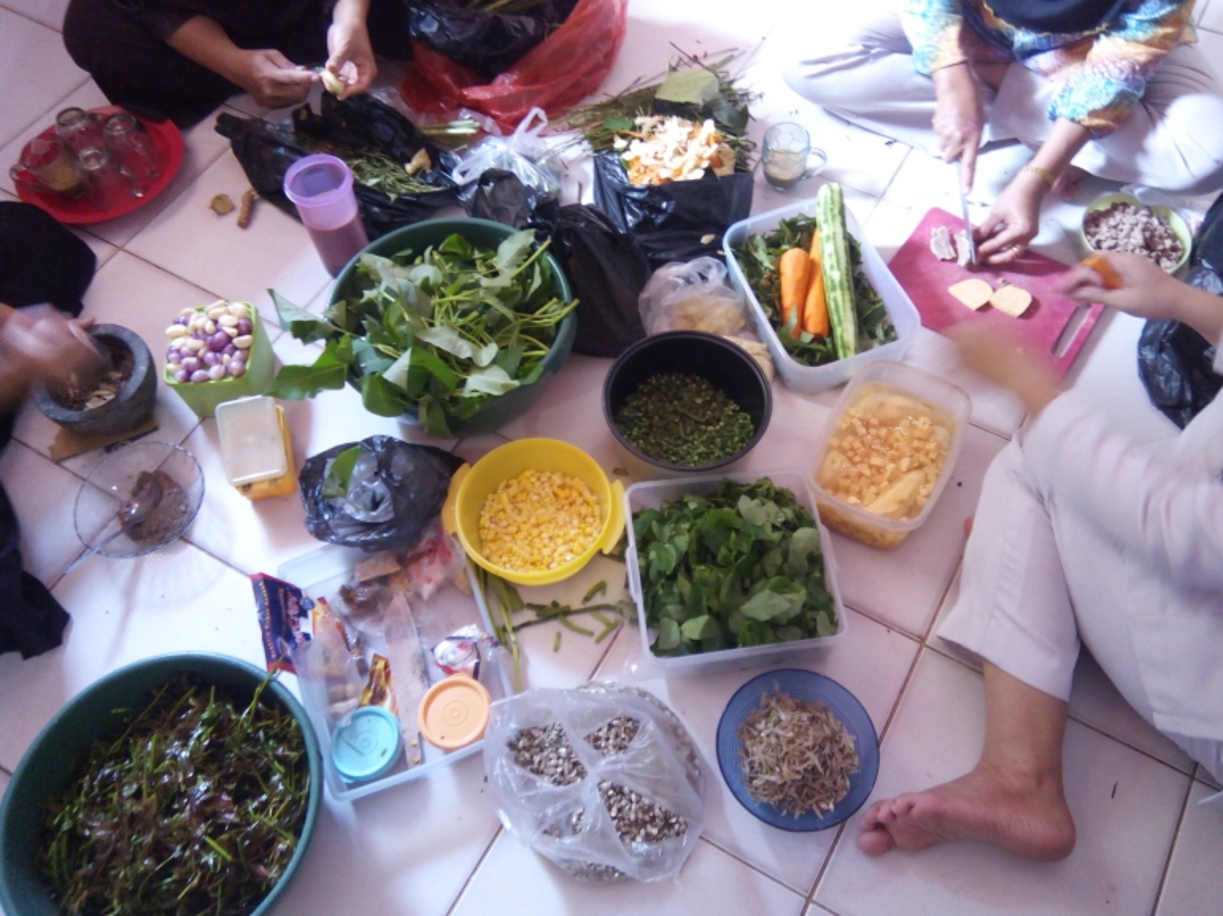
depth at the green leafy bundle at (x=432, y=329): 4.0 feet
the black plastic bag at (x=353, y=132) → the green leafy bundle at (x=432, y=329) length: 1.5 feet
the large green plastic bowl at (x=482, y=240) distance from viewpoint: 4.5 feet
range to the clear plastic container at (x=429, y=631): 4.0 feet
